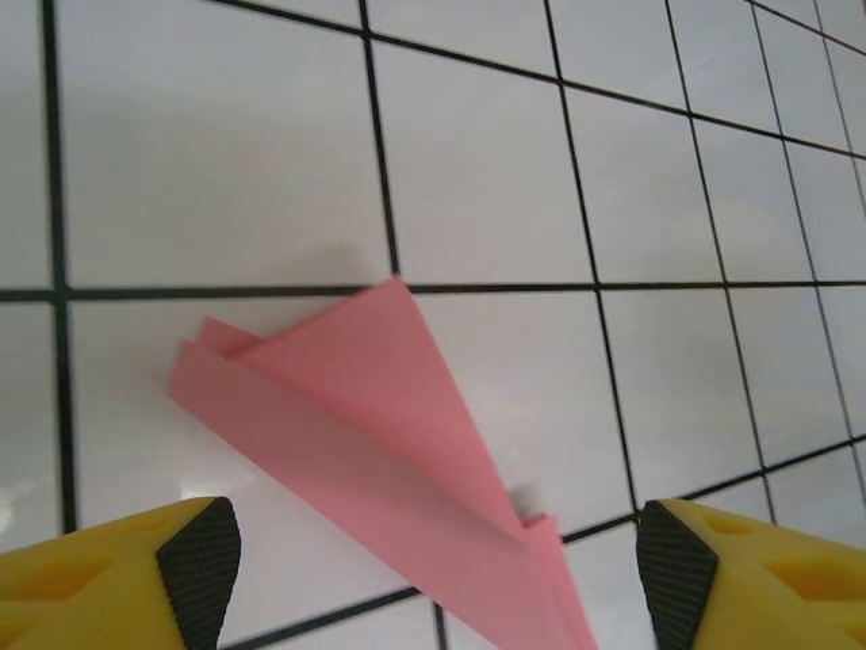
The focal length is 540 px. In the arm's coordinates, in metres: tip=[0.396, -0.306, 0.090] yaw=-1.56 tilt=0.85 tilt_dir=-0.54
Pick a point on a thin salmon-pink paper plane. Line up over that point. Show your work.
Thin salmon-pink paper plane: at (344, 405)
Spot straight below the gripper: (302, 496)
Offset right in the picture ~ 0.011 m
Offset up in the picture ~ 0.027 m
Picture right, in the arm's axes = (cos(yaw), sin(yaw)) = (cos(-1.56), sin(-1.56)) = (0.011, -1.000)
Picture up, in the arm's axes = (-sin(yaw), cos(yaw)) = (1.000, 0.011)
Move = offset right * picture right + offset up * picture up = 0.011 * (0.011, -1.000) + 0.027 * (1.000, 0.011) = (0.027, -0.011) m
Target = tip + move = (0.396, -0.306) + (0.027, -0.011) = (0.423, -0.317) m
Length of the move = sqrt(0.027**2 + (-0.011)**2) = 0.029 m
Lined up before moving (within 0.02 m)? 0.029 >= 0.02, so no
